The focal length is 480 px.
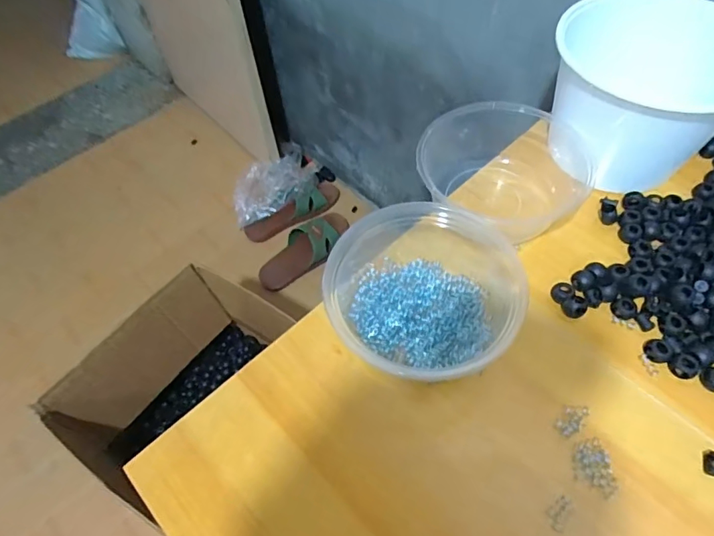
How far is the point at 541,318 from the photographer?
0.38 m

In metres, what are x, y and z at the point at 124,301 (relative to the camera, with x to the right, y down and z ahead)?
(-0.490, 0.071, 1.005)

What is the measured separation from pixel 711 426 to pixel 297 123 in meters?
0.98

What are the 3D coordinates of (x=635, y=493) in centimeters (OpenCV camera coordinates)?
(17.8, 14.4, 30.6)

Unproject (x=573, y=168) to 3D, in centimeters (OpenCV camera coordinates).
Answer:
(20.3, -9.3, 44.8)

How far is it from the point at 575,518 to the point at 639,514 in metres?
0.04

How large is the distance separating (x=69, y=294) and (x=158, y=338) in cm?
38.3

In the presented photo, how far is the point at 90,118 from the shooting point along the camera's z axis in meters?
1.23

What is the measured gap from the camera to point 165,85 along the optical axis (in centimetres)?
133.7

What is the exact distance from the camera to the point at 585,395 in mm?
344

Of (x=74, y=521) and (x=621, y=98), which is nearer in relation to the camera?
(x=621, y=98)

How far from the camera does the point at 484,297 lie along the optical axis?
361 millimetres

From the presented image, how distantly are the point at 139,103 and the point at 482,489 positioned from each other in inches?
52.82

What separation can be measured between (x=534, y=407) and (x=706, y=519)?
0.12 metres

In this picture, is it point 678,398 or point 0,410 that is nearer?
point 678,398

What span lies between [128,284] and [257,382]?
776 mm

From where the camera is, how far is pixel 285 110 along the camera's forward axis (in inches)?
43.63

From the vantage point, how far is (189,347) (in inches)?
30.24

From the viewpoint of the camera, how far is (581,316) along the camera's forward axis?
378 mm

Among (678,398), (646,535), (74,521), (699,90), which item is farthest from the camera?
(74,521)

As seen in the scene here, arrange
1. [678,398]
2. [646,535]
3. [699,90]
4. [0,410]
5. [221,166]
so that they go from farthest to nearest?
1. [221,166]
2. [0,410]
3. [699,90]
4. [678,398]
5. [646,535]

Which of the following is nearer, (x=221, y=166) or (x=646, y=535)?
(x=646, y=535)

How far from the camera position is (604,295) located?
1.235 feet
